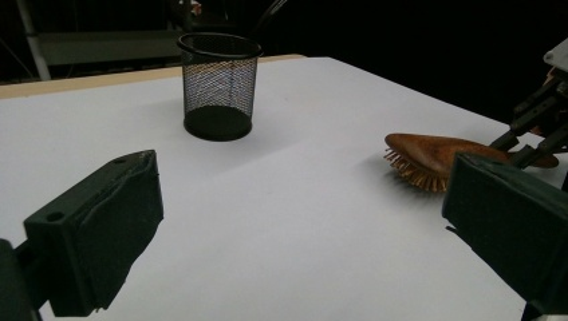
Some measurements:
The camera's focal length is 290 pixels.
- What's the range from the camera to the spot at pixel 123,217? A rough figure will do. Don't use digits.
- seven centimetres
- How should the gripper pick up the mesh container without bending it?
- Grip its sides gently
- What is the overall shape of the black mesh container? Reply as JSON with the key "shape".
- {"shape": "cylinder"}
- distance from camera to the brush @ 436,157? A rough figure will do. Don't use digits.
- twenty-nine centimetres
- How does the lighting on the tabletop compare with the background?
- The tabletop is fairly well lit, while the background is very dark.
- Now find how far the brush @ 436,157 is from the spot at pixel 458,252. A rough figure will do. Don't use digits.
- nine centimetres
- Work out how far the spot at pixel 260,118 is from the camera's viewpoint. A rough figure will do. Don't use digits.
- forty centimetres
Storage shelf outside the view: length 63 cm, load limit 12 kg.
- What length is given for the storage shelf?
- 63 cm
